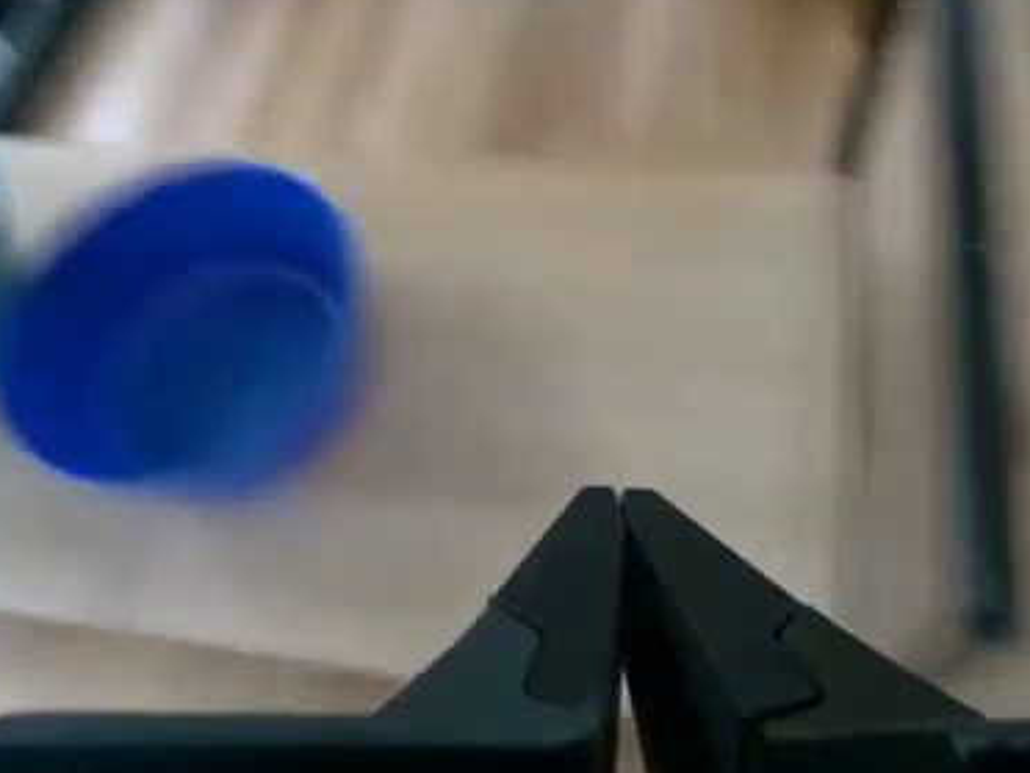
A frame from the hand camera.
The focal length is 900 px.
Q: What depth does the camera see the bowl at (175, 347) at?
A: It's 32.4 centimetres away.
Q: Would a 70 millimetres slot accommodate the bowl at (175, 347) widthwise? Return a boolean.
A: false
